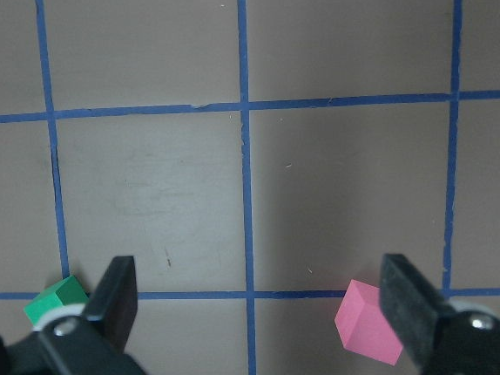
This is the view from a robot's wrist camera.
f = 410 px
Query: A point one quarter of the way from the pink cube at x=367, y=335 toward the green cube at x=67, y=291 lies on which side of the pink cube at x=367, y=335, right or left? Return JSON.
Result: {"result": "left"}
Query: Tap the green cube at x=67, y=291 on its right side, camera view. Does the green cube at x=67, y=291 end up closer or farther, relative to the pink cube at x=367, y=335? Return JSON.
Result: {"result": "farther"}
